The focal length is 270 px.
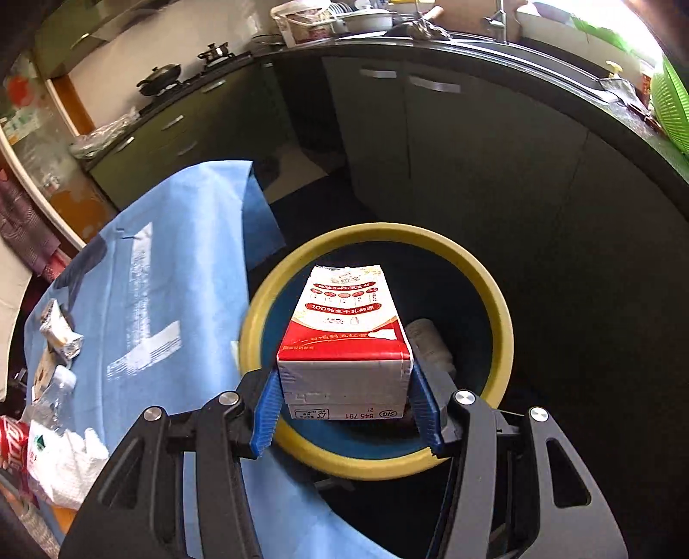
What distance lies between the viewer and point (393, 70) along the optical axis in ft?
1.438

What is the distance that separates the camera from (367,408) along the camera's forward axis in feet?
0.339

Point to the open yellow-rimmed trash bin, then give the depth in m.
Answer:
(495,301), 0.195 m

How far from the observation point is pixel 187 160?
1.368 m

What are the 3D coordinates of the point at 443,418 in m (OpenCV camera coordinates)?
(0.031, 0.041, 0.069)

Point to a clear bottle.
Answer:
(56, 391)

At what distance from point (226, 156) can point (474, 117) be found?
1627 millimetres

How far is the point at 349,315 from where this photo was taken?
0.126 meters

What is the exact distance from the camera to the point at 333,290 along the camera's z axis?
0.155 metres

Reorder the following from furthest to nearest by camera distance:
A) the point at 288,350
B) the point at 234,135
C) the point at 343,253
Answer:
the point at 234,135 → the point at 343,253 → the point at 288,350

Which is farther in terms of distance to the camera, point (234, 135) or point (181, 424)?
point (234, 135)

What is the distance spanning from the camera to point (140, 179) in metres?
1.254

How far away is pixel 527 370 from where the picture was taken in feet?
1.986

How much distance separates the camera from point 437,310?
28.4cm

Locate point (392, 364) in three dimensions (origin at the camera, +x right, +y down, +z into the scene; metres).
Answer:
(0.019, 0.030, 0.095)

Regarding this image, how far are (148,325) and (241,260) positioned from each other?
0.139 meters

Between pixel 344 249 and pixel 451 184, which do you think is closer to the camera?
pixel 344 249

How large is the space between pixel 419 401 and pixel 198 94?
5.841 feet

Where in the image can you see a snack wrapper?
(60, 336)

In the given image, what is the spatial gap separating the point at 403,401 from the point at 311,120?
1.266 metres

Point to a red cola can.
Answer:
(11, 443)
